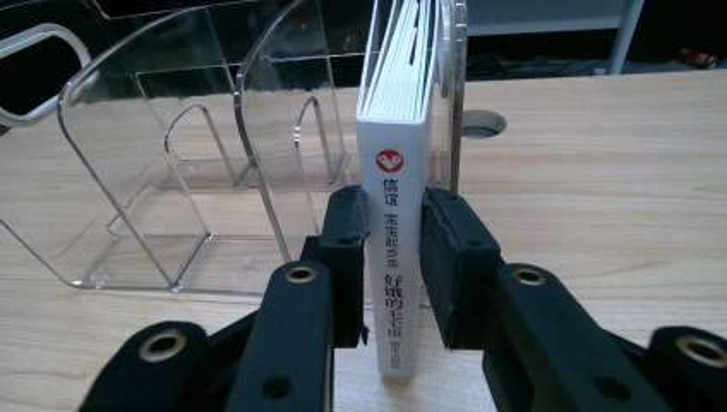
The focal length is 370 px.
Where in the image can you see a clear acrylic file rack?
(162, 162)

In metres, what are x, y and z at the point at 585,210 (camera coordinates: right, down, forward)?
(0.142, 0.003, 0.236)

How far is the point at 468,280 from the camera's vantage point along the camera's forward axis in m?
0.08

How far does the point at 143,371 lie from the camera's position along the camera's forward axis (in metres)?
0.05

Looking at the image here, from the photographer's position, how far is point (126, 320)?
0.713 ft

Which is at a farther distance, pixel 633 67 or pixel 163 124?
pixel 633 67

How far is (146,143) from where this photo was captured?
0.20m

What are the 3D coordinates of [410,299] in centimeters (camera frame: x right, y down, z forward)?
(1.6, 3.2, 12.8)

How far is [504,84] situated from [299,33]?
251 millimetres

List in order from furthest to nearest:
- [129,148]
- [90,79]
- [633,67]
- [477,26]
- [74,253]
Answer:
[633,67] → [477,26] → [74,253] → [129,148] → [90,79]

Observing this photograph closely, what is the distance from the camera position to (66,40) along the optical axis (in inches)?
9.29

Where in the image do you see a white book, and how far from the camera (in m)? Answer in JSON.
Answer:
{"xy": [395, 146], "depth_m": 0.087}

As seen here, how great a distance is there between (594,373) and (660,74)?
42.3 cm

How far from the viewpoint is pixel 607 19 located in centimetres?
146.3

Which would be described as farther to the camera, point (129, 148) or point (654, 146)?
point (654, 146)

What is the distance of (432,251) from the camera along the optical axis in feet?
0.30

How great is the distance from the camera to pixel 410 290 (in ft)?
0.41

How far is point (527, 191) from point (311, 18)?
0.18 metres

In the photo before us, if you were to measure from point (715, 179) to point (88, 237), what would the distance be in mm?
434
